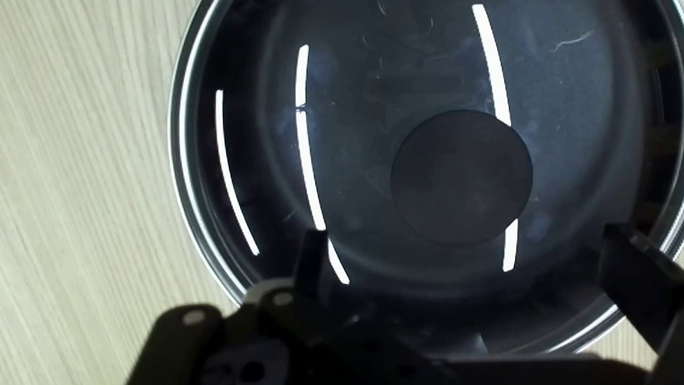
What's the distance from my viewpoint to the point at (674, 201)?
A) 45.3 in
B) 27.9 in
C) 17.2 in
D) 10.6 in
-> D)
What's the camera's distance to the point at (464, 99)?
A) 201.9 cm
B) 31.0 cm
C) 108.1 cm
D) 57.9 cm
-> B)
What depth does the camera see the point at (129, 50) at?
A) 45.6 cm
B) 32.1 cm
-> B)
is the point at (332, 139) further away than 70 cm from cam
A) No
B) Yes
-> A)
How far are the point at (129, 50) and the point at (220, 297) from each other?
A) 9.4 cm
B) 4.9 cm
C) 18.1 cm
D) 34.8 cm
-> C)
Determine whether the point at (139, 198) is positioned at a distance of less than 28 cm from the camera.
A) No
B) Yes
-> A)
